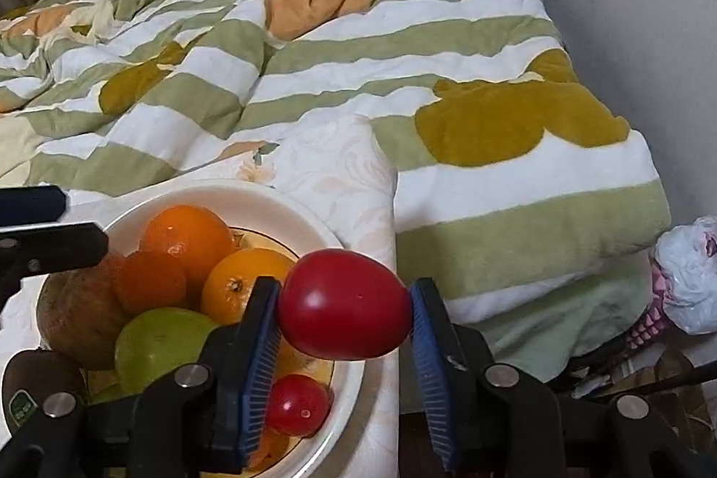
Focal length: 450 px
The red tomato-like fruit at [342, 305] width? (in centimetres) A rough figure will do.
About 3 centimetres
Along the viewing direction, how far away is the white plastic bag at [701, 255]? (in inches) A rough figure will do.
About 18 inches
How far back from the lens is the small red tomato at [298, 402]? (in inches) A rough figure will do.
About 7 inches
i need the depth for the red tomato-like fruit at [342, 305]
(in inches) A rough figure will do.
About 4 inches
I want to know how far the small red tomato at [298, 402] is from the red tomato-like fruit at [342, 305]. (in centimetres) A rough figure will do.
About 10 centimetres
